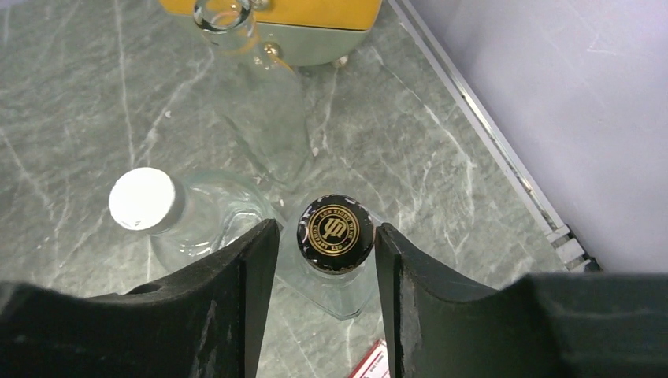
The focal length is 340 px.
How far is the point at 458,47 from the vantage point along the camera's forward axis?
48.2 centimetres

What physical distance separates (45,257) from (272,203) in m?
0.26

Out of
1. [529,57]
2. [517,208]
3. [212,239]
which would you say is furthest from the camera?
[517,208]

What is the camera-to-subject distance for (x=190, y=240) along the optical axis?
0.22 m

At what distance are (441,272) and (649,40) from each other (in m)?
0.31

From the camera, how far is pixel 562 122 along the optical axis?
1.234 ft

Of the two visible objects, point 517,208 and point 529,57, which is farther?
point 517,208

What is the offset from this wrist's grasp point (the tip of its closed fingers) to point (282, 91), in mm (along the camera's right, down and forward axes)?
(-34, -85, 87)

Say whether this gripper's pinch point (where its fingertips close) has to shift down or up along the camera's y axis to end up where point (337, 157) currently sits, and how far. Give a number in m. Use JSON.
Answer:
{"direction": "up", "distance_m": 0.056}

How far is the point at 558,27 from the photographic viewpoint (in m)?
0.33

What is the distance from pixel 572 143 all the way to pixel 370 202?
235 millimetres

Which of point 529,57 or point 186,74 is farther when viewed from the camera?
point 186,74

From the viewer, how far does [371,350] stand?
364 millimetres

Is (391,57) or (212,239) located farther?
(391,57)

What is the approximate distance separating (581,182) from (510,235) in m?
0.10

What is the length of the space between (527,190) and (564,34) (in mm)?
183

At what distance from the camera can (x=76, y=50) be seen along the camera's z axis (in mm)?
453

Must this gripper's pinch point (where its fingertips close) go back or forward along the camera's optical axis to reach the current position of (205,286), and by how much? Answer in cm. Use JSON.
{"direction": "back", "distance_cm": 7.2}

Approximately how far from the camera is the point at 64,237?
0.39 meters

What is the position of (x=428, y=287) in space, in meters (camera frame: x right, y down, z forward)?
(0.020, 0.022, 0.076)

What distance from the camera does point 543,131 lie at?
40.8cm

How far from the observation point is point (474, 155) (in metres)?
0.43

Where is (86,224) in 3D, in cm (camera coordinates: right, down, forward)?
(-29.7, 4.4, 39.5)

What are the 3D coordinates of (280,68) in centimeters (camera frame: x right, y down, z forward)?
(-4.0, -8.0, 23.1)

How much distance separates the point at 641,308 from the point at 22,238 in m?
0.54

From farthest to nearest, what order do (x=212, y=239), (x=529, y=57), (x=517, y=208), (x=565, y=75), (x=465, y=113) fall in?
(x=465, y=113)
(x=517, y=208)
(x=529, y=57)
(x=565, y=75)
(x=212, y=239)

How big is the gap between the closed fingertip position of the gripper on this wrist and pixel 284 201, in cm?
26.6
